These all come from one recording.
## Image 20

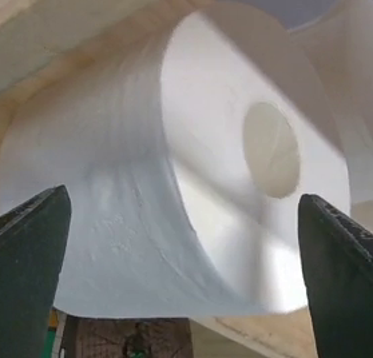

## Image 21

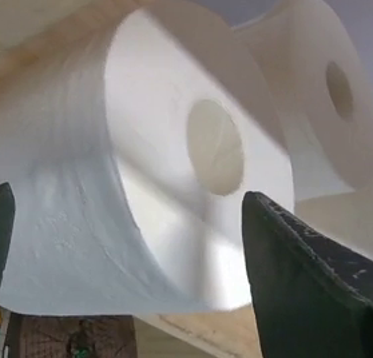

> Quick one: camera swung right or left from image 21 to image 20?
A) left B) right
A
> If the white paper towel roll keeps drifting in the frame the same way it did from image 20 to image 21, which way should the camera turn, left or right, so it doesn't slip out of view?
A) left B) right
A
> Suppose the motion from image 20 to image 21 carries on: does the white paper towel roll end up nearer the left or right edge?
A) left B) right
A
